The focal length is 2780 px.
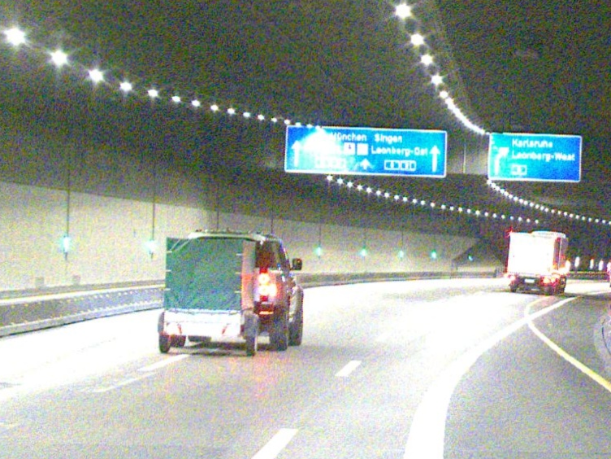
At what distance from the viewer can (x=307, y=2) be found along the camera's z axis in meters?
40.6

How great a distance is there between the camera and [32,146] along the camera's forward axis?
76.5 metres

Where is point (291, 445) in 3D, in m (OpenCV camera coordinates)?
(-0.12, 1.70, 22.06)

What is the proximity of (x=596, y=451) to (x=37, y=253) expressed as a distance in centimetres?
5699

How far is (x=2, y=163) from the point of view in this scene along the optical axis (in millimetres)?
71948

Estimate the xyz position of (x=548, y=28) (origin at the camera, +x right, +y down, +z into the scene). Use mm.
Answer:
(3744, -3069, 42907)

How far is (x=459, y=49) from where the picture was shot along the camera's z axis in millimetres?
47606

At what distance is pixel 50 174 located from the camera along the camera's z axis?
79866mm

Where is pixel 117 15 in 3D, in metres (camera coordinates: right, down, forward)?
(-2.96, -3.36, 44.47)

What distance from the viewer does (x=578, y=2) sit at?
38399mm

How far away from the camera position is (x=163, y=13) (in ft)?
143

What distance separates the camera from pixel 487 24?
42.6 metres

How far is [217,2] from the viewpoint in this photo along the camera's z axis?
41.3m
